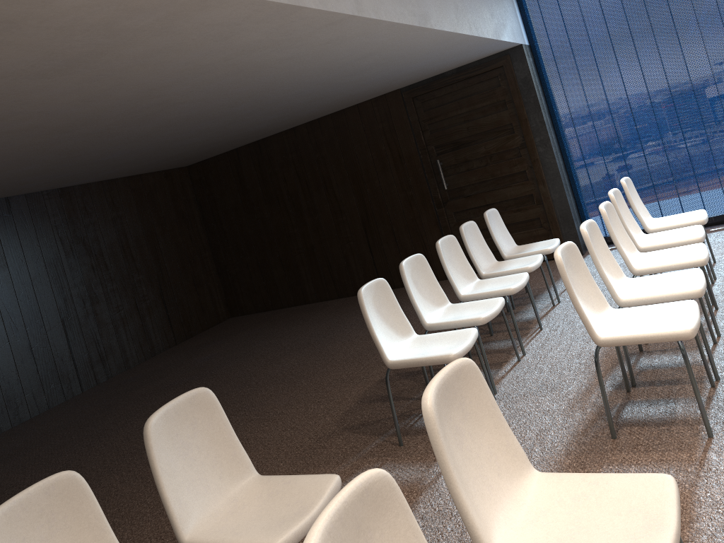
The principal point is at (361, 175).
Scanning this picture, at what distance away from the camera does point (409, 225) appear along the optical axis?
7909 mm

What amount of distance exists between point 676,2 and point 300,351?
5.24m

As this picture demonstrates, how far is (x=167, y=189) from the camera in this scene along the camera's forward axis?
923 centimetres

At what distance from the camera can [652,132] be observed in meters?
6.61

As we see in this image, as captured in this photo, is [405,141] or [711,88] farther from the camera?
[405,141]

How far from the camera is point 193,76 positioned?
4.01 m

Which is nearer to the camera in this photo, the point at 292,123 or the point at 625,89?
the point at 625,89

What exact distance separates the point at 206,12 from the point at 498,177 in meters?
5.07

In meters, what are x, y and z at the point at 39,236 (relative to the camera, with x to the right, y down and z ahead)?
(-3.85, 0.73, 7.40)

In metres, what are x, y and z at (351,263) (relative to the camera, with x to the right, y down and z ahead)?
(-0.15, 1.19, 8.42)

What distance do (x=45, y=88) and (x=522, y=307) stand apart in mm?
4207

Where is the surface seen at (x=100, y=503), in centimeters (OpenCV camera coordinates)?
(-166, 208, 393)

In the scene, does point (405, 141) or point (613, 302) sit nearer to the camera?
point (613, 302)

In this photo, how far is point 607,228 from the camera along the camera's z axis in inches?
158

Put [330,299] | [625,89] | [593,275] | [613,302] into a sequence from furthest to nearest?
[330,299] → [625,89] → [593,275] → [613,302]

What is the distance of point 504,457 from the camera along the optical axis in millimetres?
1917

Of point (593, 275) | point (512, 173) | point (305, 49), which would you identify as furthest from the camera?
point (512, 173)

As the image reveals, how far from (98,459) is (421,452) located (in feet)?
9.34

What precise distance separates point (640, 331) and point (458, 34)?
311cm

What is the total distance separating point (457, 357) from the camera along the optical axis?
3.36 meters

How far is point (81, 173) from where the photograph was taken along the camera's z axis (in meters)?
7.05

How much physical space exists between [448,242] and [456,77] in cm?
301

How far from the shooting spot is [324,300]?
8723 mm
